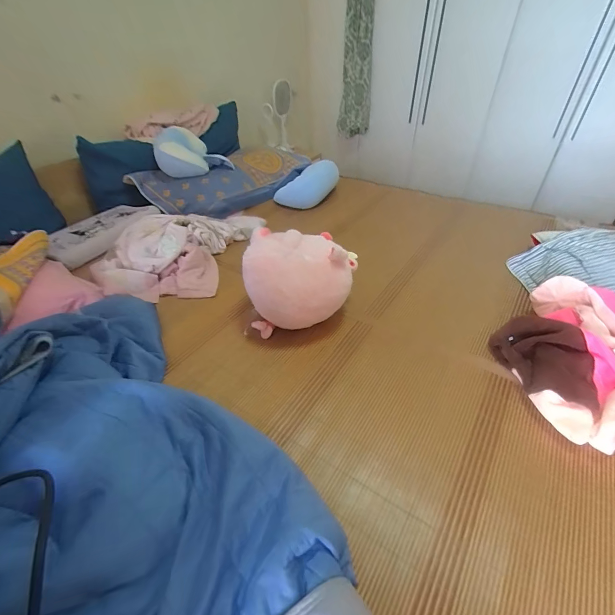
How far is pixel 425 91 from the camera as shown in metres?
2.10

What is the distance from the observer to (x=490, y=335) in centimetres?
74.1

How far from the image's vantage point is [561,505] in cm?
50.9

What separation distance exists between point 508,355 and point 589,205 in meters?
1.80

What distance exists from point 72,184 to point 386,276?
1299 mm

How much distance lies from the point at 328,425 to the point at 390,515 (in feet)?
0.59

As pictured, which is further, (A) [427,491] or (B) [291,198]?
(B) [291,198]

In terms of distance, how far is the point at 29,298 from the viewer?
861 mm

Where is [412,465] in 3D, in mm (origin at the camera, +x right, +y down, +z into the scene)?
(185, 279, 575)

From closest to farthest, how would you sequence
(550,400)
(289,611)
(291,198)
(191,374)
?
(289,611) → (550,400) → (191,374) → (291,198)

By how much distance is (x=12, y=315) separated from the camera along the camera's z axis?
0.80 metres

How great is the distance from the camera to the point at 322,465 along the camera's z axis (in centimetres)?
58.3

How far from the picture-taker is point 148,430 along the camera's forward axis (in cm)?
58.0

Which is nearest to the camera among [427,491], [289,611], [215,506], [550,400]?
[289,611]

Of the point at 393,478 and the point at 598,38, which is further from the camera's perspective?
the point at 598,38

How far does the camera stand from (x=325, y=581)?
414mm

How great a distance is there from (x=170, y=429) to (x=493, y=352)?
0.69 meters

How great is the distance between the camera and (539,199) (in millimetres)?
2030

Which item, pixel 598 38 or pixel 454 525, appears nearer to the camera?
pixel 454 525

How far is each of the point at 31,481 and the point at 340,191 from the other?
1.28 metres

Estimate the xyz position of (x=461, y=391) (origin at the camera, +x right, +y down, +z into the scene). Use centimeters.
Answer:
(32.4, 17.5, 68.4)

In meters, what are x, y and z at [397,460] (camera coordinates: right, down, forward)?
(0.161, 0.274, 0.584)

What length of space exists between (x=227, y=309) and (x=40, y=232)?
0.62 metres
